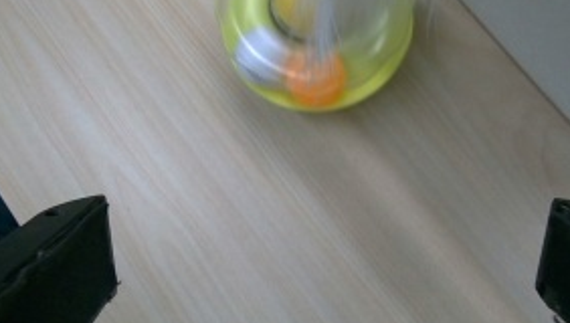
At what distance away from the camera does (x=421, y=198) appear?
0.728 feet

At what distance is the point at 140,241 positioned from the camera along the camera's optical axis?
23.9cm

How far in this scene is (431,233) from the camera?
0.219 meters

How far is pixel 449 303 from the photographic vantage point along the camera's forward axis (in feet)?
0.697

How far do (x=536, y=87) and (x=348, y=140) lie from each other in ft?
0.320

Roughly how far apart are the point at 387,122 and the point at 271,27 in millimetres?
79

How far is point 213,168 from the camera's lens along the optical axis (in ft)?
0.785

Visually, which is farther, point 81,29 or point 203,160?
point 81,29

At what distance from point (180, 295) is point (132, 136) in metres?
0.093

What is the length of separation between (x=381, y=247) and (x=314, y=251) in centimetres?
3.4

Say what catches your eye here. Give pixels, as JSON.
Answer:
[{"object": "toy", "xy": [318, 27]}]

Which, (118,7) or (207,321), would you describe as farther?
(118,7)

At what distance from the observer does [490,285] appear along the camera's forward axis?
21.1 cm

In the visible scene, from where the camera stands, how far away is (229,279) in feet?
0.750

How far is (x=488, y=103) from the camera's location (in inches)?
8.83

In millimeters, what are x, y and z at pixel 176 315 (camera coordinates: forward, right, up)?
(230, -57, -82)

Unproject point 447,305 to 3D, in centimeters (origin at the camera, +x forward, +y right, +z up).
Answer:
(21.2, 8.0, -7.1)
